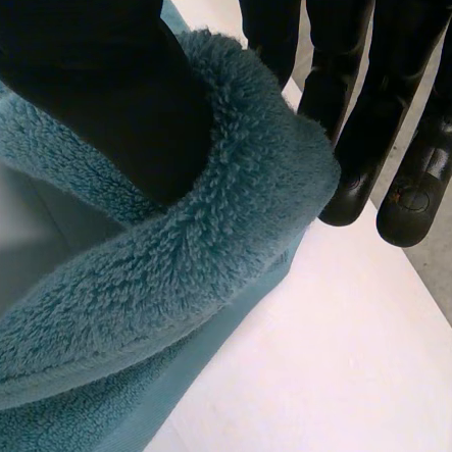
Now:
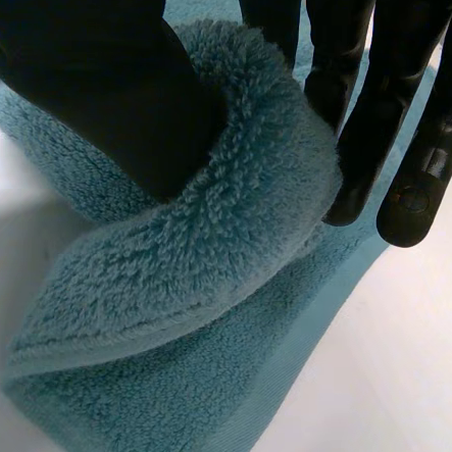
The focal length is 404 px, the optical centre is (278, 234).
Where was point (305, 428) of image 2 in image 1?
out of view
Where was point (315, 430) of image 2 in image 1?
out of view
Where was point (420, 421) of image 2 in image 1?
out of view
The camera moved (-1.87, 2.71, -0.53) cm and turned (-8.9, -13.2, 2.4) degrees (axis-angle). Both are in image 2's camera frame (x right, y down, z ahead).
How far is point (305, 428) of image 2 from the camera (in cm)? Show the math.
Match in image 1: out of view, so can't triangulate
Depth ≈ 19.1 cm
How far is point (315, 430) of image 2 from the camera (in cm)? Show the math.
Match in image 1: out of view, so can't triangulate
Depth ≈ 19.3 cm
